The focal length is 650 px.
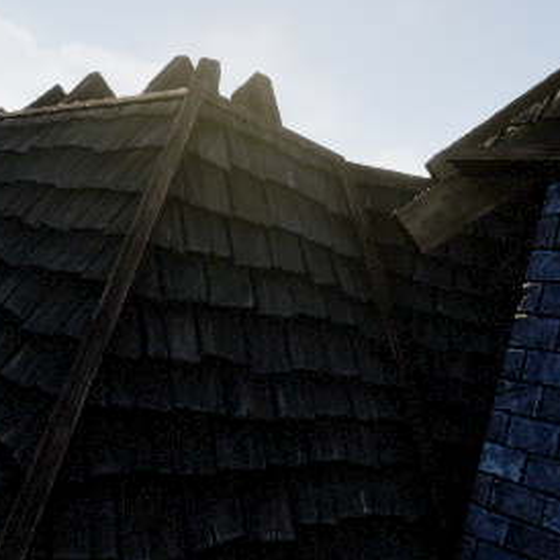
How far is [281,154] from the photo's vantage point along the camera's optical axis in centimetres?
447

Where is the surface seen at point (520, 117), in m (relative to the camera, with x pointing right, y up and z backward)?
(1.28, 0.86, -3.77)

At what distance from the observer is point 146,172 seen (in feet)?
11.7

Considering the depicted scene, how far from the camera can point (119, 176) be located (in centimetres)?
370

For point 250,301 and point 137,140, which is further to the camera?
point 137,140

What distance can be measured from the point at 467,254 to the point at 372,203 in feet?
2.56

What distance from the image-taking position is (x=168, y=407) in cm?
275

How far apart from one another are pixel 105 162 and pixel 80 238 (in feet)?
2.54

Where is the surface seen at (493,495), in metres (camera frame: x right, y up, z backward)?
(1.18, -1.21, -3.62)

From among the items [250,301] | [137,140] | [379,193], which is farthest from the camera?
[379,193]

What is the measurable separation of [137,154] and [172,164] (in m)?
0.49

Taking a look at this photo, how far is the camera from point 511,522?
139 inches

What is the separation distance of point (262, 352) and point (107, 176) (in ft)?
4.50

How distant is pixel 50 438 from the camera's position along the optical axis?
2269 mm

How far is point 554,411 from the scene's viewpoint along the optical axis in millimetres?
3500

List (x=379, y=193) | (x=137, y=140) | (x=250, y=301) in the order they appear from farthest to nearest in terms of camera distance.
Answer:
(x=379, y=193)
(x=137, y=140)
(x=250, y=301)

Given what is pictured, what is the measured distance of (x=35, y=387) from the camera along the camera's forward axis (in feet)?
8.65

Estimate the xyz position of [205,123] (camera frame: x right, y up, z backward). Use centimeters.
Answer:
(-46, 91, -397)

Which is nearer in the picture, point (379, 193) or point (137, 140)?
point (137, 140)

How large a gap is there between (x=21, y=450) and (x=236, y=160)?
226 centimetres

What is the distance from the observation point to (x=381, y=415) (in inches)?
156

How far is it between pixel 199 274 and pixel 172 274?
0.62 feet
